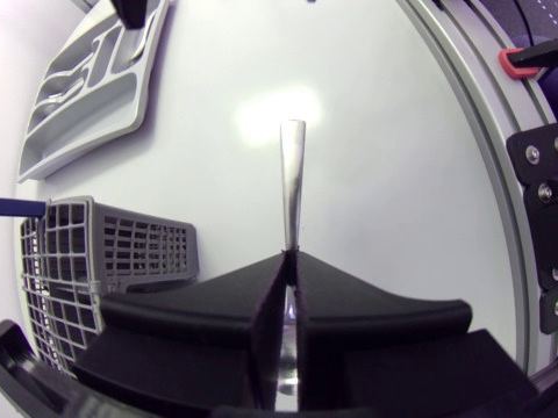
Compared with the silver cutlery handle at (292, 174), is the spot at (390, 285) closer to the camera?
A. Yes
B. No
B
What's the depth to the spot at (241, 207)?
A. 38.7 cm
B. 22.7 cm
B
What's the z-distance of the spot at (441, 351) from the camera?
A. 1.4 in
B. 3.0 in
A
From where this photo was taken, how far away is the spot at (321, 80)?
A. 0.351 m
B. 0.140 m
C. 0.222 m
C
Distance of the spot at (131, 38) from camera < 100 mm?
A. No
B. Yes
A
